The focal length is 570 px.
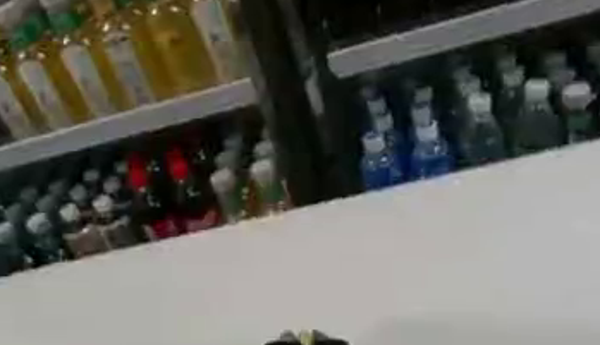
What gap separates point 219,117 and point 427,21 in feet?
1.416

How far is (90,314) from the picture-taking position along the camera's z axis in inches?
13.03

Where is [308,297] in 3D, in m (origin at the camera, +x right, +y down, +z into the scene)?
(0.004, 0.065, 0.288)

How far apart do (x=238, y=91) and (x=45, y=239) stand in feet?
1.510

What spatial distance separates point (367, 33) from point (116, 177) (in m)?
0.516

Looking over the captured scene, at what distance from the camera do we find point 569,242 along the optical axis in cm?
27.1

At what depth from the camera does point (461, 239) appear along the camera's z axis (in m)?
0.295

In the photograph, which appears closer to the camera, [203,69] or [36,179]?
[203,69]

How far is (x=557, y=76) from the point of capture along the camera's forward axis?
88.6 cm

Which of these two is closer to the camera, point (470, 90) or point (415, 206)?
point (415, 206)

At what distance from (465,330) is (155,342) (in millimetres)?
158

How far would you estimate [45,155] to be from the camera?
92.4cm

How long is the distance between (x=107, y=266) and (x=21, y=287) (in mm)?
65

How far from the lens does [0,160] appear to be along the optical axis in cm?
93.1

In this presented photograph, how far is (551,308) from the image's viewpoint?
23.9cm

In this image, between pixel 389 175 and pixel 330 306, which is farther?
pixel 389 175

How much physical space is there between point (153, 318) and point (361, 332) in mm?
122

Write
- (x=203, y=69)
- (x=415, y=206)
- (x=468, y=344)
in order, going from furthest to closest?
(x=203, y=69)
(x=415, y=206)
(x=468, y=344)

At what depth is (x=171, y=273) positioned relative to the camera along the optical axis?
0.344 metres

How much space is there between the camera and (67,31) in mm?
856

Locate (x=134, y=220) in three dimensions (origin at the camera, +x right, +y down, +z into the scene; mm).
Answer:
(-280, 82, 959)

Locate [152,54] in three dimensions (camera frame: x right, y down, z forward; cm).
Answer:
(-22.1, -17.5, 86.8)

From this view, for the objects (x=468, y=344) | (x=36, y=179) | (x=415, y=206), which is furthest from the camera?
(x=36, y=179)
